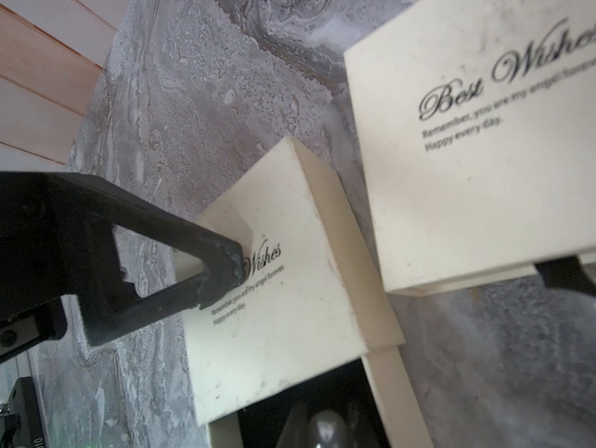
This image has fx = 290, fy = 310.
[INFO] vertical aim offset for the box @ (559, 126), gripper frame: up: 8.3 cm
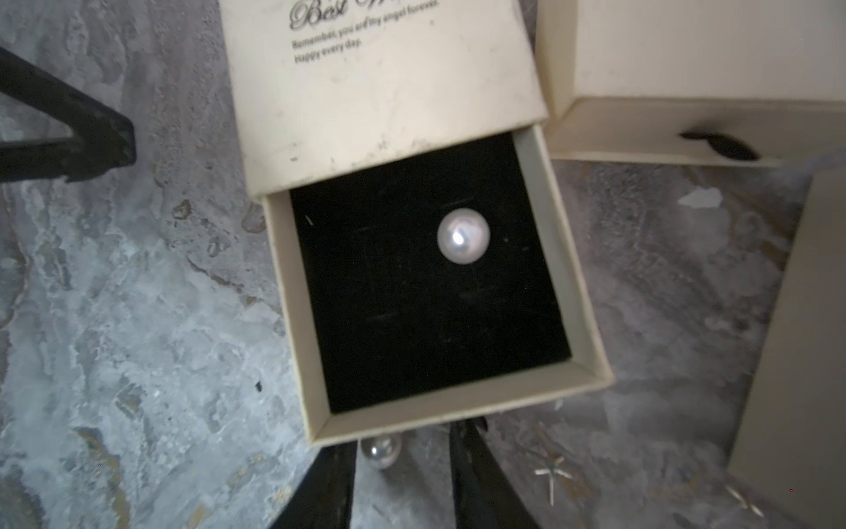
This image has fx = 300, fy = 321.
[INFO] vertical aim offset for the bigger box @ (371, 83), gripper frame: up: 9.3 cm
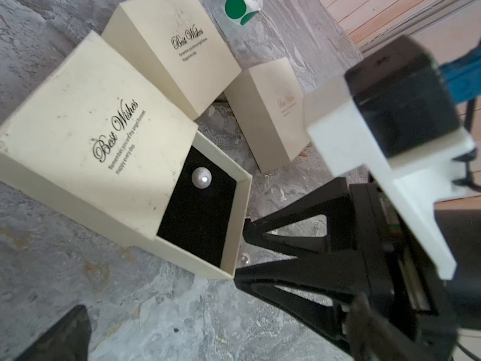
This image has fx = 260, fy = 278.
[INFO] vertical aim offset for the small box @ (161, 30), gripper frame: up: 8.4 cm
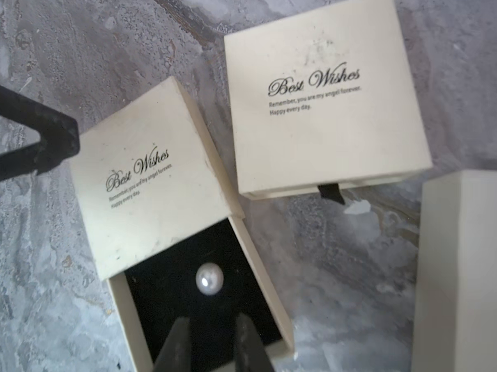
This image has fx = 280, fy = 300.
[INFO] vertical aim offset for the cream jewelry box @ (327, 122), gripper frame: up: 5.4 cm
